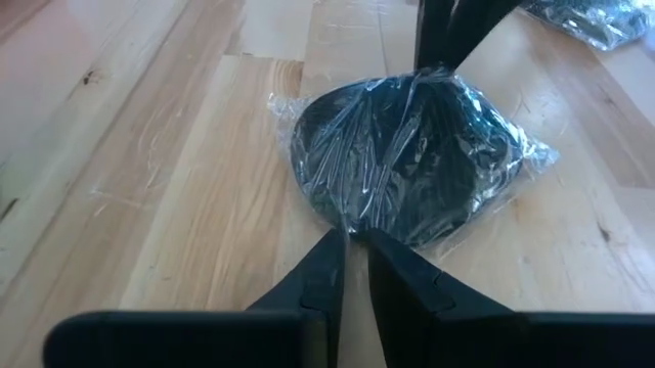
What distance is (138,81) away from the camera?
158mm

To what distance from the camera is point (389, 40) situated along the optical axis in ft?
0.645

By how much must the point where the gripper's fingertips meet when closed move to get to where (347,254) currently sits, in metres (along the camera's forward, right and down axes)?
(0.001, -0.004, 0.003)

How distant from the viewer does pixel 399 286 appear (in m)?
0.073

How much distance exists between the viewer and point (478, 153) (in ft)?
0.427

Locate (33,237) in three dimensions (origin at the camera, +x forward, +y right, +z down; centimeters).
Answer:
(10.6, -9.6, 1.6)

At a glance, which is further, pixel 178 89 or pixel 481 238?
pixel 178 89

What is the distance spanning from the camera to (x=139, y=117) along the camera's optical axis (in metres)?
0.143

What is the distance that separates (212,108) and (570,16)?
0.240 metres

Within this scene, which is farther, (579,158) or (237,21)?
(237,21)

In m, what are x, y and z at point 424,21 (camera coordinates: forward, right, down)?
(0.142, 0.041, -0.071)

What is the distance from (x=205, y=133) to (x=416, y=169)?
0.289 feet

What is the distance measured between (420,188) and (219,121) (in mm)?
90

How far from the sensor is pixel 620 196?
0.135m

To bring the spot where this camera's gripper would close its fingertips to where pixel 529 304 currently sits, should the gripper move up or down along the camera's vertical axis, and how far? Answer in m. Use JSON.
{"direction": "down", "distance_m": 0.018}

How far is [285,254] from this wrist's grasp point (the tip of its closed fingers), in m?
0.025

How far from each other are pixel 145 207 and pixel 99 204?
0.016 metres

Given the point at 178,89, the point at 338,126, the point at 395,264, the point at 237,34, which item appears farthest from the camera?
the point at 237,34

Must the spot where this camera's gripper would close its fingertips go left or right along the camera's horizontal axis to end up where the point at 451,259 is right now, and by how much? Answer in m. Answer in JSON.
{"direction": "right", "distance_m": 0.032}

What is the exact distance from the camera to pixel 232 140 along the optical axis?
0.139m

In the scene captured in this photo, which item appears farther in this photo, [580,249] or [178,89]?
[178,89]

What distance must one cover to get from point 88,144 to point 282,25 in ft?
0.413

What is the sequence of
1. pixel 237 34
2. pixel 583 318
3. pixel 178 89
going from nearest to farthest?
pixel 583 318 < pixel 178 89 < pixel 237 34

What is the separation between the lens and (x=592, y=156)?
148mm

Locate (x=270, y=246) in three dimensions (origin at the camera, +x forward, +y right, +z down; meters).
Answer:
(0.111, -0.020, 0.020)

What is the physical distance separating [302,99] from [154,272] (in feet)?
0.319

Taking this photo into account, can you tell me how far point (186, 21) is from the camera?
19.4cm
